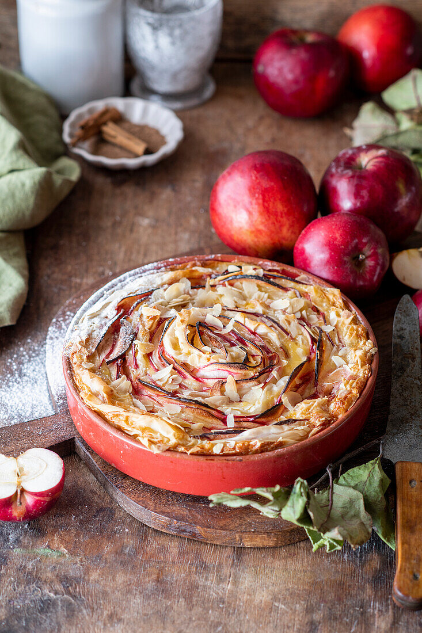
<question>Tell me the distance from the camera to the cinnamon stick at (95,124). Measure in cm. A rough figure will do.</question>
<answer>Roughly 100 centimetres</answer>
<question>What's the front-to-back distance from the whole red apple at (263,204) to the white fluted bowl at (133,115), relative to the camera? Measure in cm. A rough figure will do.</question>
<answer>Roughly 24 centimetres</answer>
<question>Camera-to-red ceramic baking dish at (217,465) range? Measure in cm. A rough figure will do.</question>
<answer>Roughly 62 centimetres</answer>
